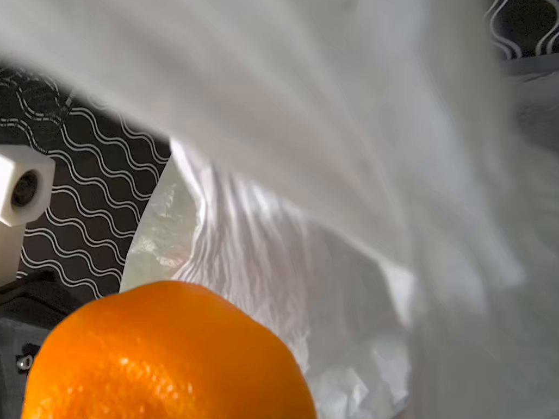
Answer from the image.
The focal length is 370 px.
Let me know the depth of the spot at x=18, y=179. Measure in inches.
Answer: It's about 5.6 in away.
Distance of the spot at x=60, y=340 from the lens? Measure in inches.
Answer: Depth: 2.5 in.
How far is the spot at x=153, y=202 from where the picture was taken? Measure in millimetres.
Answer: 547 mm, roughly.
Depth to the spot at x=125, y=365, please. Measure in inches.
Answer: That's 2.4 in.
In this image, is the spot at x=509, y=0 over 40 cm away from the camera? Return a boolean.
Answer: true
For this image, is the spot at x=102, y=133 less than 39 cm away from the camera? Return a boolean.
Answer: false
